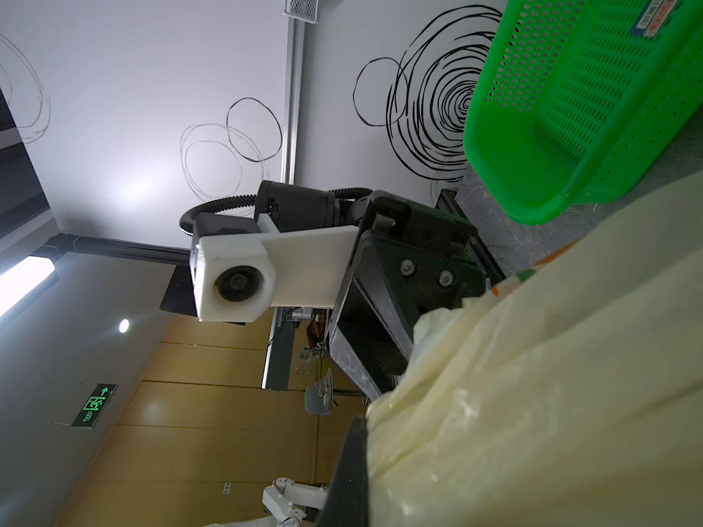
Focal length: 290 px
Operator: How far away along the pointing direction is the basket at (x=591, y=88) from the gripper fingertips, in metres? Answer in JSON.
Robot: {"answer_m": 0.338}
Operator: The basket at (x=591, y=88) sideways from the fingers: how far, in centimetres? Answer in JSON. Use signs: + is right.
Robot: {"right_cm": 26.3}
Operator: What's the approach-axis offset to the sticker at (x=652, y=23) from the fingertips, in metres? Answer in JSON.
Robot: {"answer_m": 0.296}
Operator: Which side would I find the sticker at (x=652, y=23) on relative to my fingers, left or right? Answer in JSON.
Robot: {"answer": "right"}
